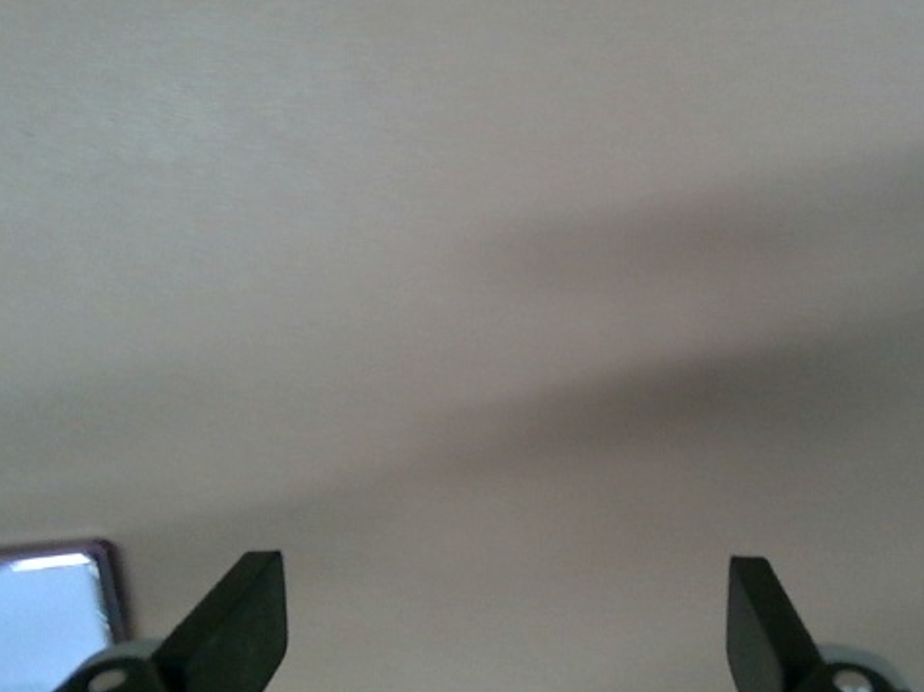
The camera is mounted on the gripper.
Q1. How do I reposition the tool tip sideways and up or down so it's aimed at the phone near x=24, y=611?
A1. left 214mm; down 87mm

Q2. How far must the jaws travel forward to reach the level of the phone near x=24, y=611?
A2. 142mm

